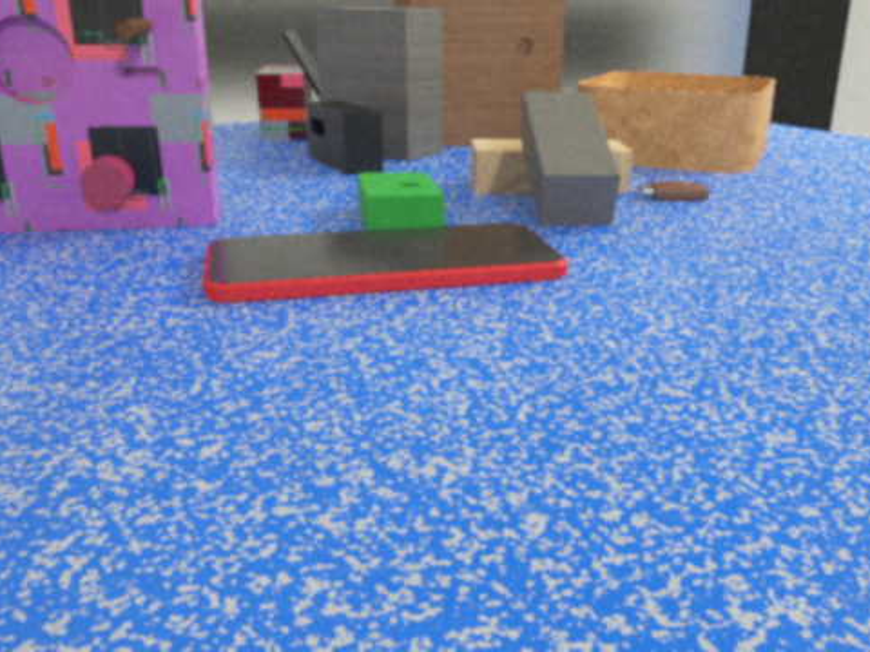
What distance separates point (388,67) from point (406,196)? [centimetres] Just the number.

22

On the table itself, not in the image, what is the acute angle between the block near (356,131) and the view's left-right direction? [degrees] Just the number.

64

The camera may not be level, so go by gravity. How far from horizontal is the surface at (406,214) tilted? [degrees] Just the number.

90

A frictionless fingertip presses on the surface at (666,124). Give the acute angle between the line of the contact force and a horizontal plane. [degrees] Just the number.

0

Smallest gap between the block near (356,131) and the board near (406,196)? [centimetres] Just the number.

9

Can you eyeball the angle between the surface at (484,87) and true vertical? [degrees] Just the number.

0

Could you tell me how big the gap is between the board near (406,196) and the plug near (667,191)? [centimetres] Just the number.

13

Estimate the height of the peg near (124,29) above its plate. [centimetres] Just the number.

5

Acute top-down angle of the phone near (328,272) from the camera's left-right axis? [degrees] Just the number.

12

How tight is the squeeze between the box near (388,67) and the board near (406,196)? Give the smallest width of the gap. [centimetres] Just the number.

14

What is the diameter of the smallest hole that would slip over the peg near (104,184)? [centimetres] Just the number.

2

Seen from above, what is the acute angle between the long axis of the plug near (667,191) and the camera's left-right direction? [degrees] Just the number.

1

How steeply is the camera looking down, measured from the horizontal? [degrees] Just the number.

21

